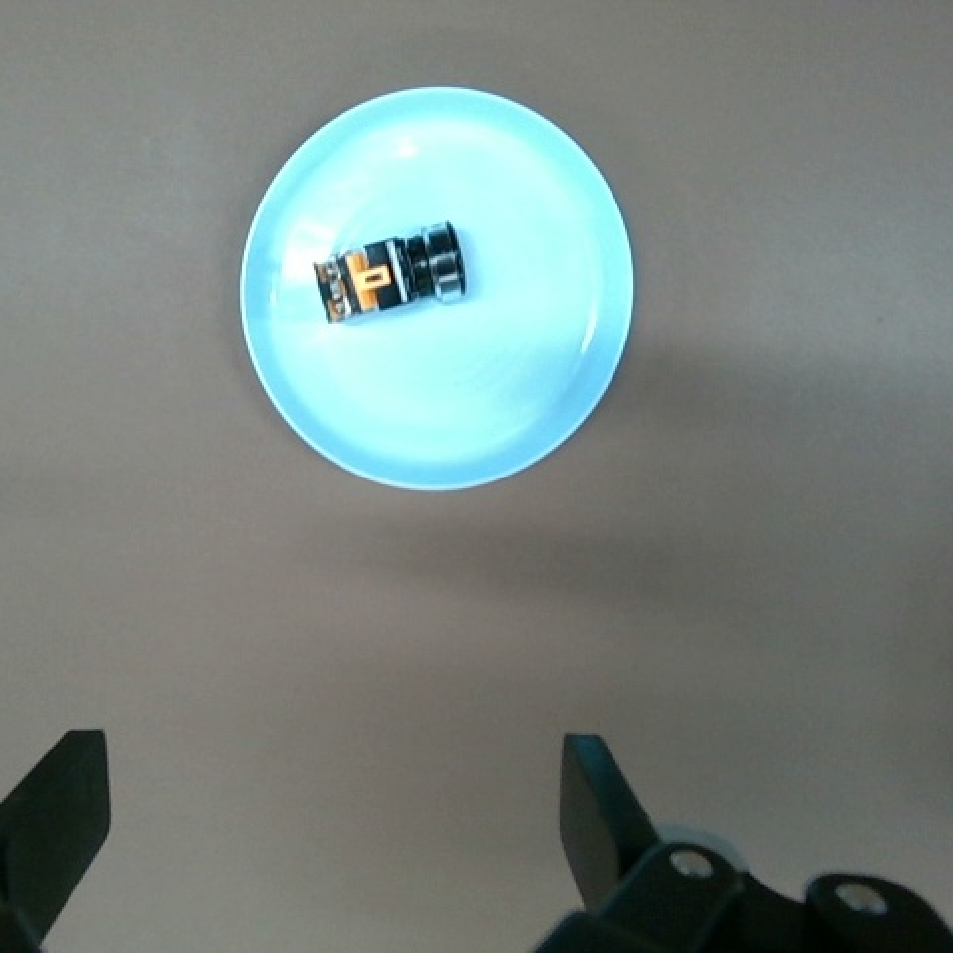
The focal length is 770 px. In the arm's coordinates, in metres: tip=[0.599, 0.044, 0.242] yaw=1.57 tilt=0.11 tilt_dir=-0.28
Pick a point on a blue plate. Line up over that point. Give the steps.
Blue plate: at (423, 396)
Going straight down, the gripper lands at: (378, 513)
Error right in the image ≈ 0.025 m
Error up in the image ≈ 0.062 m
Image right, in the arm's axes = (cos(yaw), sin(yaw)) = (cos(1.57), sin(1.57)) = (0.001, 1.000)
Image up, in the arm's axes = (-sin(yaw), cos(yaw)) = (-1.000, 0.001)
Move = error right · image right + error up · image up = 0.025 · (0.001, 1.000) + 0.062 · (-1.000, 0.001) = (-0.062, 0.025) m
New position = tip + move = (0.599, 0.044) + (-0.062, 0.025) = (0.537, 0.069) m
Distance to move = √((-0.062)² + 0.025²) = 0.067 m
Lined up already (within 0.02 m)? 0.067 ≥ 0.02, so no
